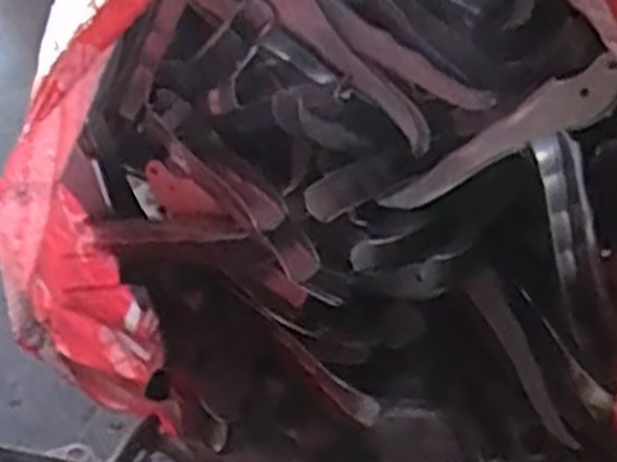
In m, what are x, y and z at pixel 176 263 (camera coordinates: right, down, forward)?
(-0.068, 0.017, 0.481)

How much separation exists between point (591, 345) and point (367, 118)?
16.6 cm

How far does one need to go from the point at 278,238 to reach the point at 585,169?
0.153 meters

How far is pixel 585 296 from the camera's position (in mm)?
483

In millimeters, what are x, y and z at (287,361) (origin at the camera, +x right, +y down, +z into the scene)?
(-10, 63, 454)

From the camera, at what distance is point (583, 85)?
1.366ft

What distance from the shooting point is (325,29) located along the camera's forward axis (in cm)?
46.8

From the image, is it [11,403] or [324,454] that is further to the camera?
[11,403]

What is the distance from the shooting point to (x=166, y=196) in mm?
518

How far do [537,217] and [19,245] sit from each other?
246mm

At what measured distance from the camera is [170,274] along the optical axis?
0.483 m

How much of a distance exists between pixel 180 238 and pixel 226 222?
26 millimetres

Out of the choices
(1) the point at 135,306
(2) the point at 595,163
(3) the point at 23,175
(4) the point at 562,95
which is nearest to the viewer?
(3) the point at 23,175

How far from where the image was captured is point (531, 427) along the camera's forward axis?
44.7 centimetres

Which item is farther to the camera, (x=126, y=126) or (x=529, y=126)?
(x=126, y=126)

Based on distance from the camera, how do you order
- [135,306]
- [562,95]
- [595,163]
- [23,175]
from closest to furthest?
[23,175] < [562,95] < [595,163] < [135,306]

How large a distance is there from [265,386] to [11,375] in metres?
0.156

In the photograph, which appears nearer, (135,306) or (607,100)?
(607,100)

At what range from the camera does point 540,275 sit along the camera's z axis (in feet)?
1.532

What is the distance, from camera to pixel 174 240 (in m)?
0.485

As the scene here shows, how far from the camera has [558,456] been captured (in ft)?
1.437

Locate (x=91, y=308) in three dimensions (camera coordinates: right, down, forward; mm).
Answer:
(-118, 42, 498)

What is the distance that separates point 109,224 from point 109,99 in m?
0.077
